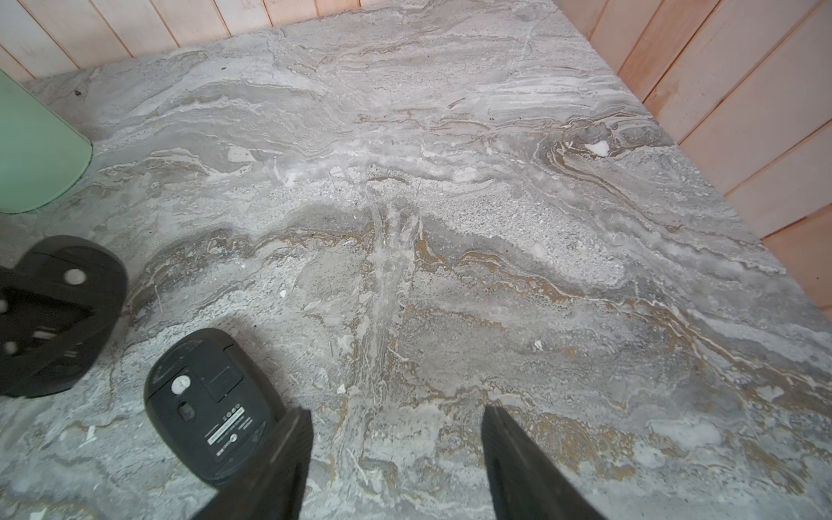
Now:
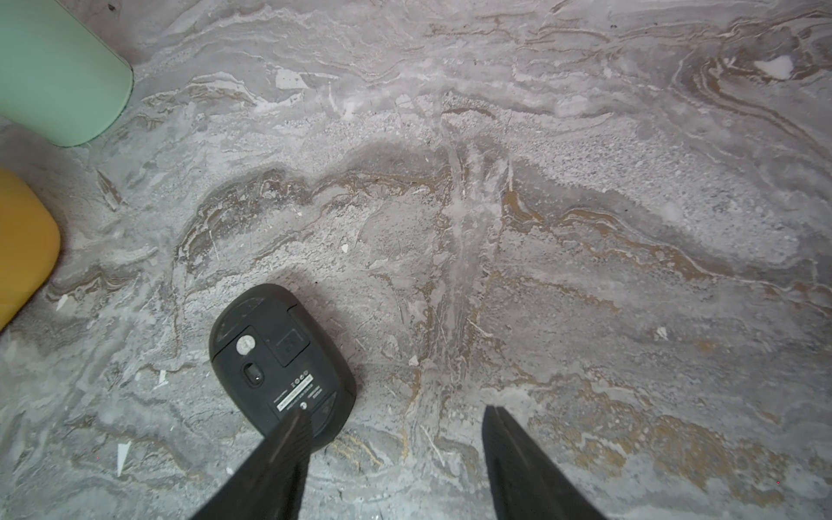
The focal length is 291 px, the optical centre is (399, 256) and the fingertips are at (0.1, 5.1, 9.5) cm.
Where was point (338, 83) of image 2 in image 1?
[282, 158]
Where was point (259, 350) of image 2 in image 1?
[194, 389]
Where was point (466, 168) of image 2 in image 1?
[386, 223]
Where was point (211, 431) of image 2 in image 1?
[139, 483]
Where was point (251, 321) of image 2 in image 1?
[188, 362]
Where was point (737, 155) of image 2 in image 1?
[579, 208]
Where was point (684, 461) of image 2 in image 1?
[561, 450]
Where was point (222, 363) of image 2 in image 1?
[156, 405]
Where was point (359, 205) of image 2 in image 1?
[296, 256]
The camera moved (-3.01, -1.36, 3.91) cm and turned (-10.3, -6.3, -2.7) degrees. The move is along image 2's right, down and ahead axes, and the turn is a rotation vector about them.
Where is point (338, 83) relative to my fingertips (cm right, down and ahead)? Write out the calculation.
Same point in image 1: (282, 158)
Lens distortion: small
Without the rotation = (282, 158) rotated by (10.3, 6.3, 2.7) degrees = (316, 95)
Parallax in x = 316 − 338 = -22 px
Pixels from centre = 316 − 399 = -83 px
Depth = (focal length × move right − pixels from centre × move ahead) / parallax = (291 × (-3.01) − (-83) × 3.91) / (-22) = (-875.91 − (-324.53)) / (-22) = -551.38 / (-22) = 25.1 cm
Right of the camera ≈ -5.2 cm
Down from the camera ≈ -13.9 cm
From the fingertips = (right, down, depth) − fingertips = (-5.2, -13.9, 25.1) − (0.1, 5.1, 9.5) = (-5.3, -19.0, 15.6) cm
Is that point where the fingertips would close? no
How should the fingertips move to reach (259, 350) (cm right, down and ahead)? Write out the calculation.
Same point in image 1: (194, 389)
Lens distortion: small, but non-square pixels can throw off triangulation
Depth by eye ≈ 16.9 cm
Right of the camera ≈ -8.1 cm
Down from the camera ≈ 5.1 cm
From the fingertips = (right, down, depth) − fingertips = (-8.1, 5.1, 16.9) − (0.1, 5.1, 9.5) = (-8.2, 0.0, 7.4) cm
Is that point where the fingertips would close? no
